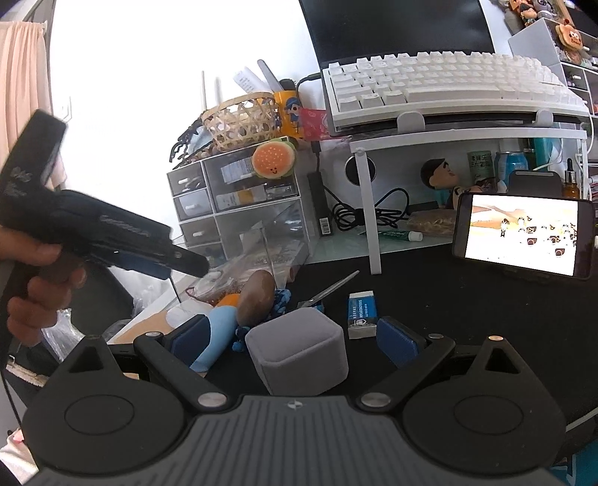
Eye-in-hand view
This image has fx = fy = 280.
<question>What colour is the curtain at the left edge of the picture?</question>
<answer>The curtain is a pale pink or peach colour.</answer>
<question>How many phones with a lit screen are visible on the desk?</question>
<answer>One</answer>
<question>Could you check which is nearer to the camera, the white shelf near (467, 134) or the drawer near (240, 228)?</question>
<answer>the white shelf</answer>
<question>the lit phone near (523, 236) further than 4 inches from cam
True or false?</question>
<answer>true</answer>
<question>If you stretched a string from the lit phone near (523, 236) straight to pixel (366, 128), how long would it be?</question>
<answer>7.5 inches</answer>
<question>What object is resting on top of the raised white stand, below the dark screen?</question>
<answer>A keyboard</answer>
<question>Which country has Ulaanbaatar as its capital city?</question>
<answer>Mongolia</answer>
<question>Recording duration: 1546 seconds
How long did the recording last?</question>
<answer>1546 seconds</answer>
